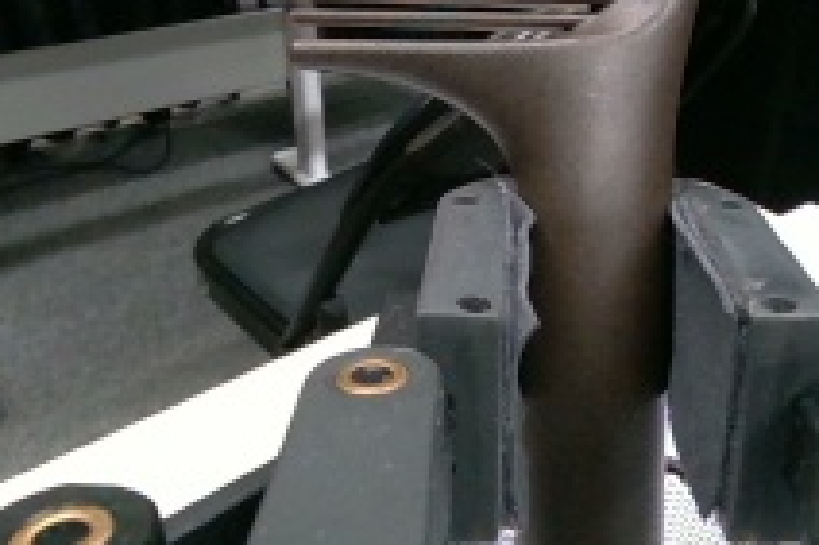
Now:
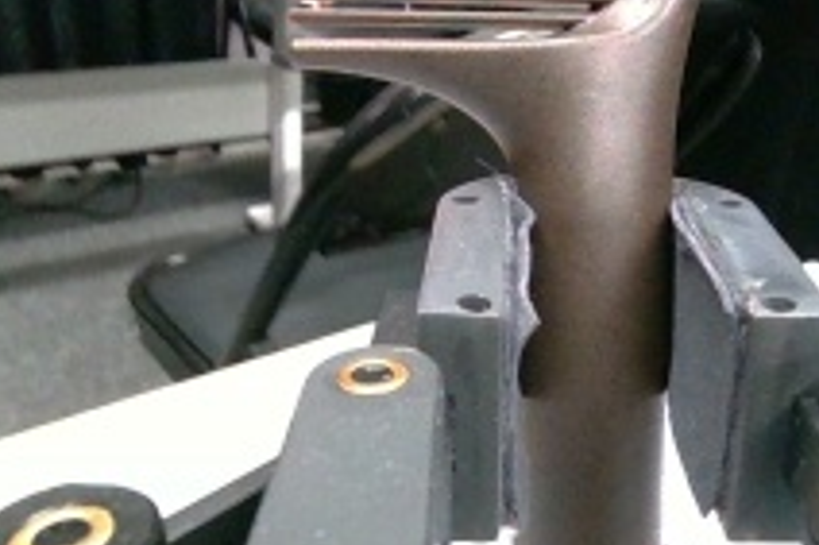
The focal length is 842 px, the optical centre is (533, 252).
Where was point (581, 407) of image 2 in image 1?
moved
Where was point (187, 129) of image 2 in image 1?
[208, 84]
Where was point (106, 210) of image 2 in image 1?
[139, 166]
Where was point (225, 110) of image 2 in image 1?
[243, 61]
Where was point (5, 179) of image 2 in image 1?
[40, 142]
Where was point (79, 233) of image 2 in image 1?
[117, 190]
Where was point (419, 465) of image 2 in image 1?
on the gripper
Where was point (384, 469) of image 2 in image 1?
on the gripper
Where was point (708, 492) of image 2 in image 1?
on the gripper
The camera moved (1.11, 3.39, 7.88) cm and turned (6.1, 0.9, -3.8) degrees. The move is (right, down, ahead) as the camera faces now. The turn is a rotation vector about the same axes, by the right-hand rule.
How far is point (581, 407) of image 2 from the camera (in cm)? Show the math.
Match in image 1: it moved, so can't triangulate
Estimated depth ~ 10.0 cm
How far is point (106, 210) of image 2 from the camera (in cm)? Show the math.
Match in image 1: (139, 166)
Lens distortion: small
With the camera's turn undone = (139, 166) rotated by (-6.1, -0.9, 3.8) degrees = (129, 229)
Shift in x = 129 - 106 = 23 px
Pixels from centre = 129 - 533 = -404 px
Depth = (focal length * move right - pixels from centre * move ahead) / shift = (842 * 1.11 - (-404) * 7.88) / 23 = (934.62 - (-3183.52)) / 23 = 4118.14 / 23 = 179.0 cm
